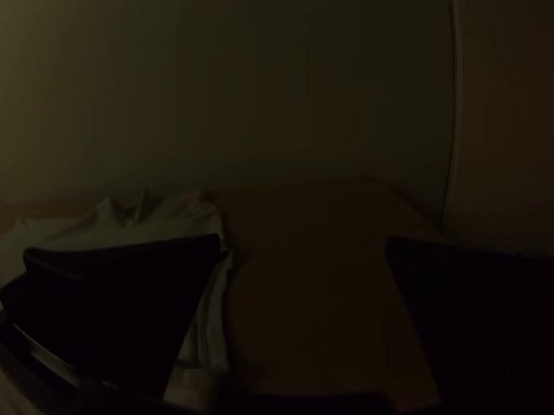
Q: What is the distance between the camera and the point at [254, 119]? Report lengths in inches. Answer in JSON.
A: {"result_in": 21.6}
Q: From the camera, how far is the point at [228, 293]? Report lengths in inches. Answer in JSON.
A: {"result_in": 11.1}
Q: Determine whether the point at [264, 199] is located at a distance greater than 8.7 in from the camera. Answer in JSON.
A: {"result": true}
Q: What's the z-distance of the point at [282, 275] from the camera? Report lengths in inches. Answer in JSON.
A: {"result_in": 12.0}
Q: Range to the point at [429, 15]? Report lengths in inches. Answer in JSON.
A: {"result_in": 17.8}
Q: How far off is the point at [279, 124] from the point at [282, 275]? Report lengths in inches. Answer in JSON.
A: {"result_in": 14.3}
Q: Can you tell how far the point at [148, 232] is from the camera? Report lengths in inches. Answer in JSON.
A: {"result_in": 15.8}
